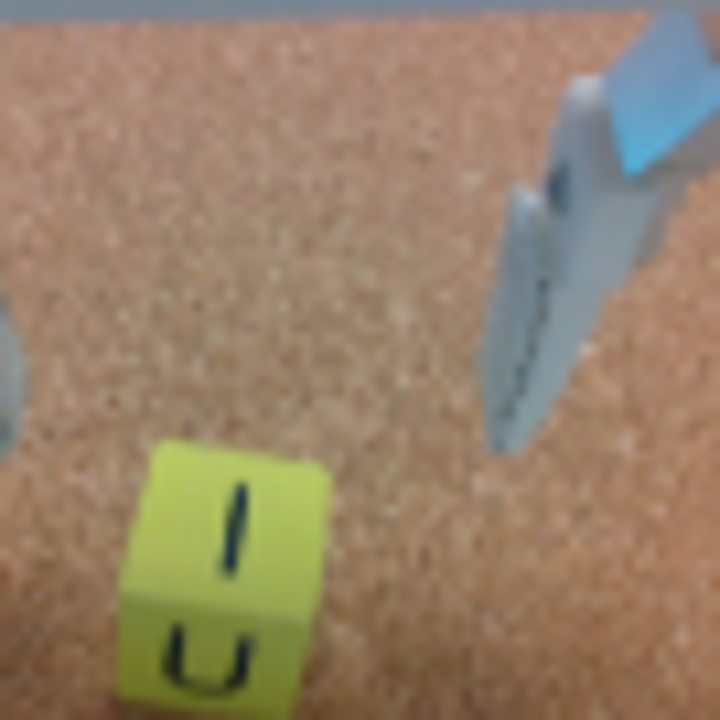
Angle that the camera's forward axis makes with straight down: 46 deg
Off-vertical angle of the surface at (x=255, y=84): 90 deg
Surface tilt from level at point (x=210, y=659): 87 deg
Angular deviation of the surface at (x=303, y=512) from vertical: 89 deg
